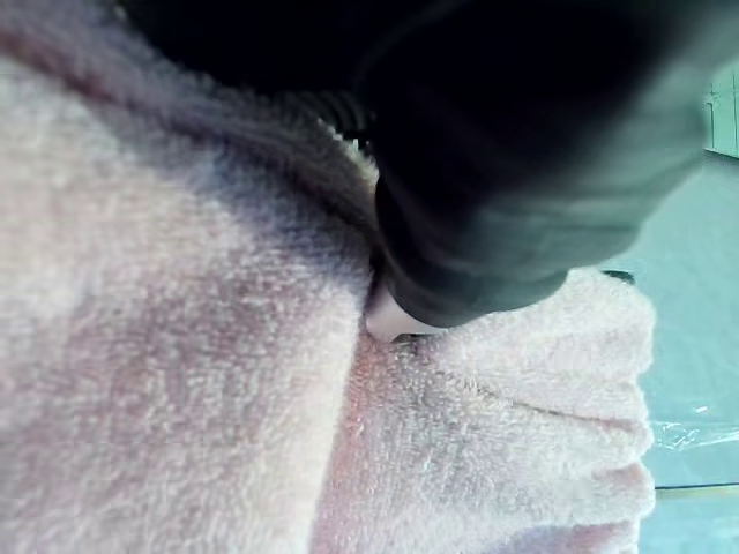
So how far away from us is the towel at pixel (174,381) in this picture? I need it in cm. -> 8.6 cm
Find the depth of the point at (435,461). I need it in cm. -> 9.6 cm
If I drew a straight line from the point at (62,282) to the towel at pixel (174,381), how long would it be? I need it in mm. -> 36 mm
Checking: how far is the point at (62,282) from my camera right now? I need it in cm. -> 8.4 cm
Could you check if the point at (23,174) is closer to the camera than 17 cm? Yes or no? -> Yes
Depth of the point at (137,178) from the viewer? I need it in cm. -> 8.5 cm
